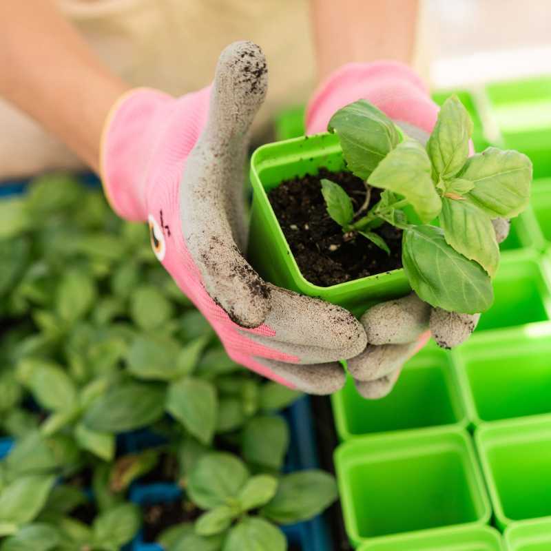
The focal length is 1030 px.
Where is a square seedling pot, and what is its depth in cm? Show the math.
Pixel: (276, 242)
Endpoints: (264, 146), (356, 314)
Size in pixels = √((356 - 264)² + (314 - 146)²) = 192 px
Actual size ≈ 10.1 cm
Distance from the camera = focal length · actual size / size in pixels = 1030 · 10.1 / 192 = 54.2 cm
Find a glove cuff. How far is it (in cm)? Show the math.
Pixel: (377, 91)
Endpoints: (313, 97), (428, 94)
Size in pixels = √((428 - 313)² + (97 - 94)²) = 115 px
Actual size ≈ 6.9 cm
Distance from the camera = focal length · actual size / size in pixels = 1030 · 6.9 / 115 = 61.8 cm
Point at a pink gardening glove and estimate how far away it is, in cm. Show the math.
Pixel: (211, 221)
Endpoints: (145, 89), (310, 392)
Size in pixels = √((310 - 145)² + (392 - 89)²) = 345 px
Actual size ≈ 18.4 cm
Distance from the camera = focal length · actual size / size in pixels = 1030 · 18.4 / 345 = 54.9 cm
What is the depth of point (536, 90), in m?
0.85
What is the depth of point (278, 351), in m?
0.54
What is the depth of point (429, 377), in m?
0.72
